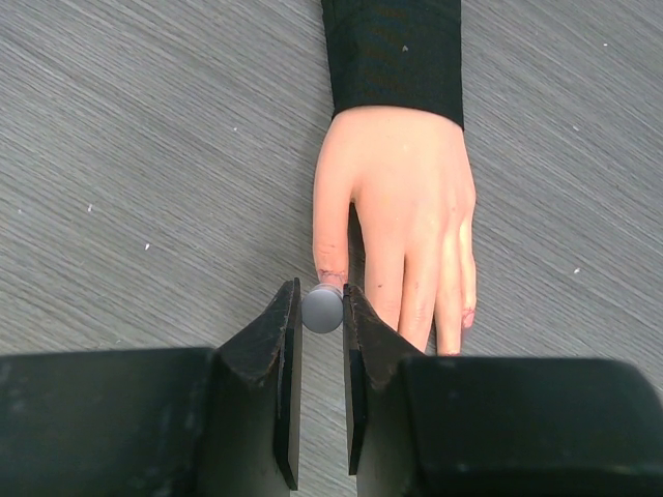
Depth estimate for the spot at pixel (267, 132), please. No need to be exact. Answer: 223 mm
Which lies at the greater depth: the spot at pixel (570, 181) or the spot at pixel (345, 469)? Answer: the spot at pixel (570, 181)
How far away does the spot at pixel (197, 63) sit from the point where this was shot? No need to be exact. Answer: 220 mm
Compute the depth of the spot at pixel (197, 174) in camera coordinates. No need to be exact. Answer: 214 mm
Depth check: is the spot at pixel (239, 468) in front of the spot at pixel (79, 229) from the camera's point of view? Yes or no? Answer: yes
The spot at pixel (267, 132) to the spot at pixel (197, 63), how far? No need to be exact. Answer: 53 mm
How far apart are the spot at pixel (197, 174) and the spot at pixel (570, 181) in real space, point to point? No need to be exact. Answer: 223 mm
